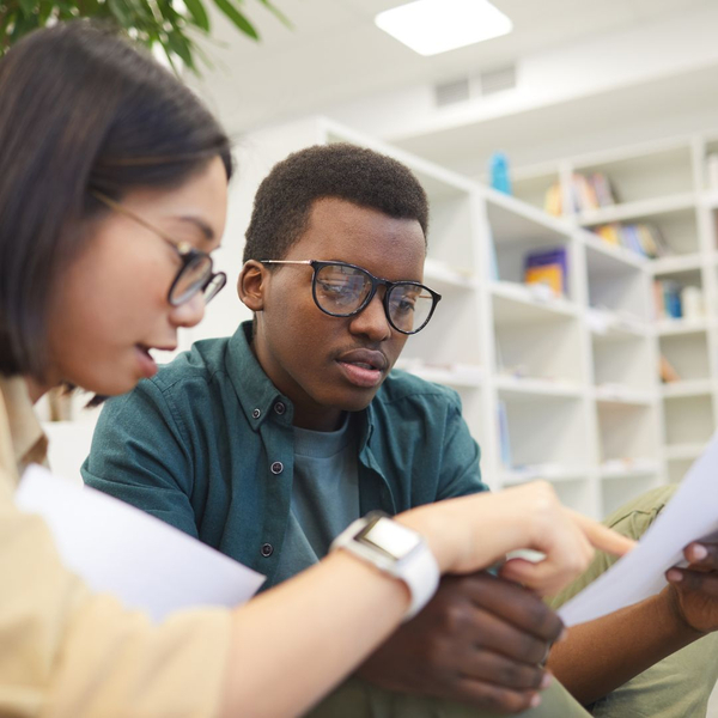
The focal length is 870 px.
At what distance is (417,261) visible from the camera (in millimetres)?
1239

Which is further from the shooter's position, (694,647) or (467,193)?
(467,193)

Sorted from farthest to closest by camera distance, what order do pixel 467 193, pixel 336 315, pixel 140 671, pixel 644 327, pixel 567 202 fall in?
pixel 567 202, pixel 644 327, pixel 467 193, pixel 336 315, pixel 140 671

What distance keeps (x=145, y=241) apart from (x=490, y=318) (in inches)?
87.5

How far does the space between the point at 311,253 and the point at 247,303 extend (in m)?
0.14

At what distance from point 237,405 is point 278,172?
374mm

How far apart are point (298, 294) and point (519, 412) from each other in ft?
8.44

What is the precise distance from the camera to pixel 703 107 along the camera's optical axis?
543 centimetres

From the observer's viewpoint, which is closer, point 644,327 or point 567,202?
point 644,327

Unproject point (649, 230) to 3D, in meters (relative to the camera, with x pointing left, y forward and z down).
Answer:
(-1.73, 5.22, -0.77)

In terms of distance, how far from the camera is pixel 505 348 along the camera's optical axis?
371 centimetres

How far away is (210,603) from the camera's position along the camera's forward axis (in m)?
0.66

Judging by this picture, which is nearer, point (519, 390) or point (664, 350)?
point (519, 390)

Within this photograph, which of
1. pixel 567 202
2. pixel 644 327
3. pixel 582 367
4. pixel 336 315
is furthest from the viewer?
pixel 567 202

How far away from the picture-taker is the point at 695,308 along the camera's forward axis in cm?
508

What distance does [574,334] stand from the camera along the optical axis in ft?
11.7

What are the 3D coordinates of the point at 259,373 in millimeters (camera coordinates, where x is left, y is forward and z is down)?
(140, 1226, 21)

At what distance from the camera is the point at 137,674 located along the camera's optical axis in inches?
19.3

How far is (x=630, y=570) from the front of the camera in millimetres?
729

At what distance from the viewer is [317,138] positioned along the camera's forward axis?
2076mm

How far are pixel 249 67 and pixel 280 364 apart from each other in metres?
4.60

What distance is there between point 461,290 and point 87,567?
2297 mm

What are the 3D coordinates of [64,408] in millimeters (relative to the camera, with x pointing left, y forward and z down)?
(710, 2105, 120)
